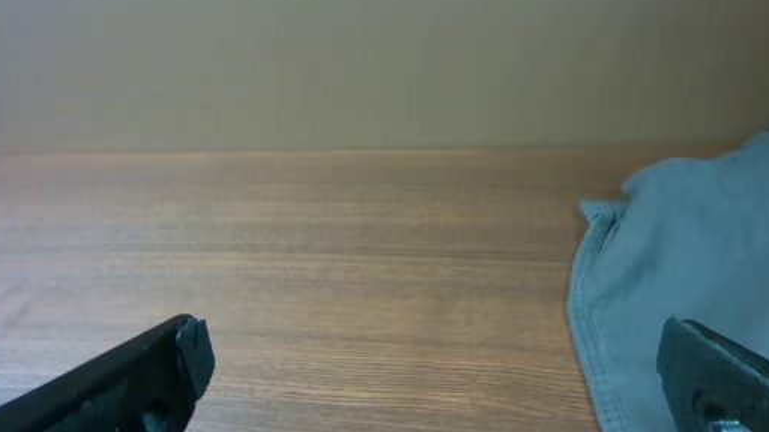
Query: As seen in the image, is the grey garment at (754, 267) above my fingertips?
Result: Yes.
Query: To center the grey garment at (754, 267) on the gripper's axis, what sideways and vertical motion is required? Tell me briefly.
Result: You'd move 21.1cm to the right and 12.7cm down.
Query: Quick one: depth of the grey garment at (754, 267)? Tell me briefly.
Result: About 32.2cm from the camera.
